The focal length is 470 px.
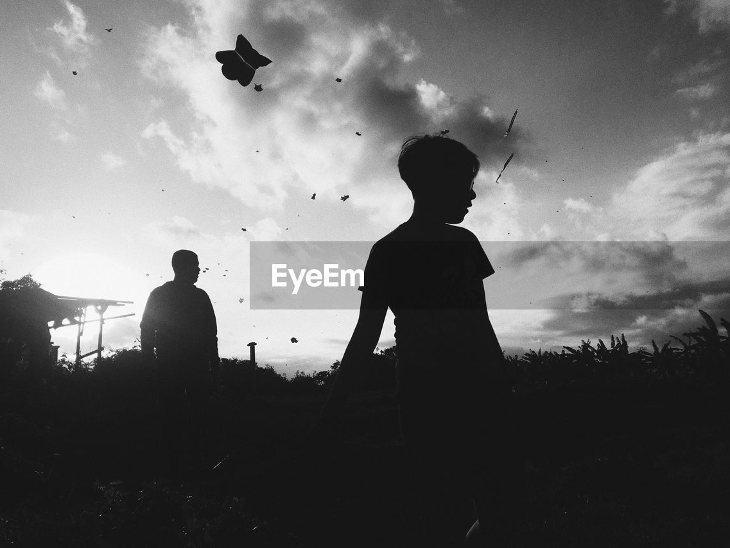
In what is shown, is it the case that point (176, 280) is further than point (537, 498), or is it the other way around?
point (176, 280)

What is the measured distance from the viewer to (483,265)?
6.99 ft

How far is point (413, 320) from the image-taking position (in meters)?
1.92

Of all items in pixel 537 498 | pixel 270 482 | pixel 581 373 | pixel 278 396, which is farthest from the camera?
pixel 278 396

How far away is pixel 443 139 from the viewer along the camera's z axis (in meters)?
2.09

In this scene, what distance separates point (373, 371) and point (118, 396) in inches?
280

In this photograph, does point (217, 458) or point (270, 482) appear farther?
point (217, 458)

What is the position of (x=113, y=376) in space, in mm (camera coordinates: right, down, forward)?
(-7870, 3219, 14861)

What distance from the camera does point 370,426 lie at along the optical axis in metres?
7.69

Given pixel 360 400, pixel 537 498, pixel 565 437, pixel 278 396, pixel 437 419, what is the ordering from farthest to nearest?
1. pixel 278 396
2. pixel 360 400
3. pixel 565 437
4. pixel 537 498
5. pixel 437 419

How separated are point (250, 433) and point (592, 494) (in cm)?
588

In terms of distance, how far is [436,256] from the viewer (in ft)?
6.48

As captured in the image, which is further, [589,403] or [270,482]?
[589,403]

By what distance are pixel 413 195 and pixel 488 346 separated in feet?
2.42

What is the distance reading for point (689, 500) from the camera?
3572mm

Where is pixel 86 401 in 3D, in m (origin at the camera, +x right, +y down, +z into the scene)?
(-6.51, 2.98, 11.12)

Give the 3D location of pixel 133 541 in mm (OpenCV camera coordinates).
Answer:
(-1488, 1717, 3046)

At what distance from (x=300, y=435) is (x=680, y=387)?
565cm

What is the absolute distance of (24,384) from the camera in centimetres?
1028

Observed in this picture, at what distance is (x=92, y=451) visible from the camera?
6751 mm

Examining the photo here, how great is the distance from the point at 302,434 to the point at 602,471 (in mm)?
4899

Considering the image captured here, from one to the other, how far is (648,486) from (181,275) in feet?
16.4

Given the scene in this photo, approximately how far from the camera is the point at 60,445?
6906 millimetres
